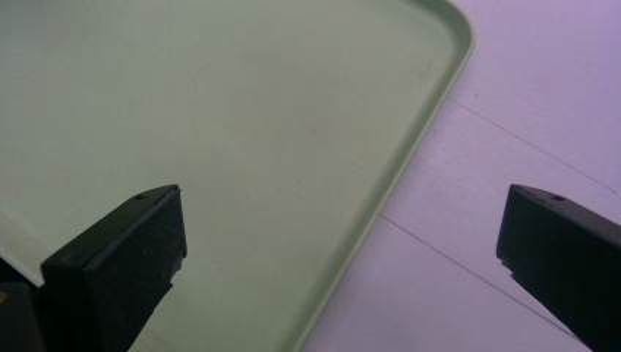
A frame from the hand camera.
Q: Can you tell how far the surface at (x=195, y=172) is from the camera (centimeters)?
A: 17.3 centimeters
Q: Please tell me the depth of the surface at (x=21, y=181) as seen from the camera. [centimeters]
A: 16.2 centimeters
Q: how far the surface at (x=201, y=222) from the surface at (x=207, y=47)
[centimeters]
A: 11.2 centimeters
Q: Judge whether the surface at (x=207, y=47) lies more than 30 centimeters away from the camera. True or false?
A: false
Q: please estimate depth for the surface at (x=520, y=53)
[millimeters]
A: 208 millimeters
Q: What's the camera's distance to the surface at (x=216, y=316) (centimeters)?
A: 15.0 centimeters
